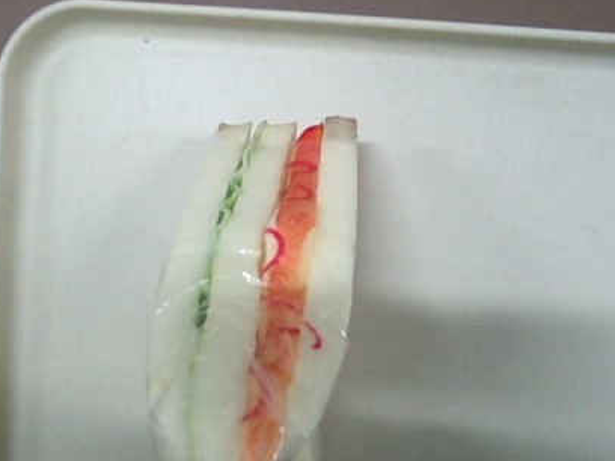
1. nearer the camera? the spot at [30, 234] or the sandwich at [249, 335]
sandwich at [249, 335]
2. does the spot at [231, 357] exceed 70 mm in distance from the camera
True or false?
True.
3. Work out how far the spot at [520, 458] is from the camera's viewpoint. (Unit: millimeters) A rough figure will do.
225
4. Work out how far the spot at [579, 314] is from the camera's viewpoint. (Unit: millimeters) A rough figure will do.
223
